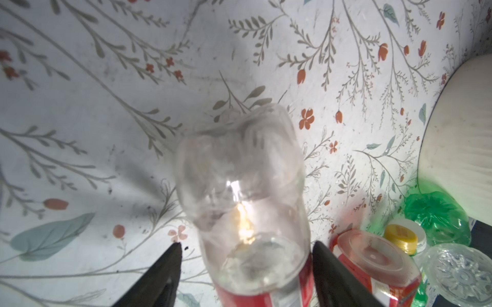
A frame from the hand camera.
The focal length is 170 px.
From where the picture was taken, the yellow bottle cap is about 19.6 centimeters away.
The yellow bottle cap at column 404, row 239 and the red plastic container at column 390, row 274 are 6.4 centimeters apart.
